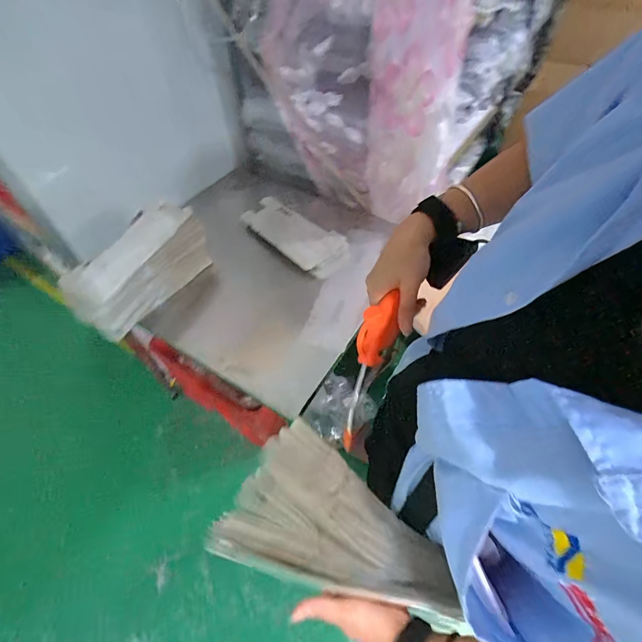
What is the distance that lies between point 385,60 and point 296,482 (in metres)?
0.757

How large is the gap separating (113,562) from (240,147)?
134.8 cm

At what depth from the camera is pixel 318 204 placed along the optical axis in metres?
1.181

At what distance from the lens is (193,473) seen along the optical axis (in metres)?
1.287

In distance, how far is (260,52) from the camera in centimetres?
83.4

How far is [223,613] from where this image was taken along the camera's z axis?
41.38 inches

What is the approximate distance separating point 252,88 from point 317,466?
1.033 meters

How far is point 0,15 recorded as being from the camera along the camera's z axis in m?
0.516

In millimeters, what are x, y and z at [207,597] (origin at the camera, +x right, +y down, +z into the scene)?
(-343, 839, 1074)

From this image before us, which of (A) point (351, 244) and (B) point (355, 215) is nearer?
(A) point (351, 244)

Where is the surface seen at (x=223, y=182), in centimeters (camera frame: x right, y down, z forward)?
(-31.2, -44.5, 113.7)

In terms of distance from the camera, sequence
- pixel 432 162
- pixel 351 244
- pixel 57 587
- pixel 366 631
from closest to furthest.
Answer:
pixel 366 631, pixel 432 162, pixel 351 244, pixel 57 587

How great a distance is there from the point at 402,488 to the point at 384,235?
752 millimetres

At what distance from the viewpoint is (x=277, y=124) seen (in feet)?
3.385

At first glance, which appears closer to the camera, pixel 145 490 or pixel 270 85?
pixel 270 85

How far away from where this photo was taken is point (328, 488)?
422mm

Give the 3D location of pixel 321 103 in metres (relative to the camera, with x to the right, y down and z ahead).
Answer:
(0.001, -0.554, 0.901)

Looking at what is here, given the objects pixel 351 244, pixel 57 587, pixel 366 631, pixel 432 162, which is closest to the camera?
pixel 366 631

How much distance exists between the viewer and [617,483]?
14.5 centimetres

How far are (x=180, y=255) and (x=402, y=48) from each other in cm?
65.1

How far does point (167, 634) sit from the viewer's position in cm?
100.4

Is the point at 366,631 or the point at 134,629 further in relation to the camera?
the point at 134,629

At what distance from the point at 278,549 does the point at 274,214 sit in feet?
2.794
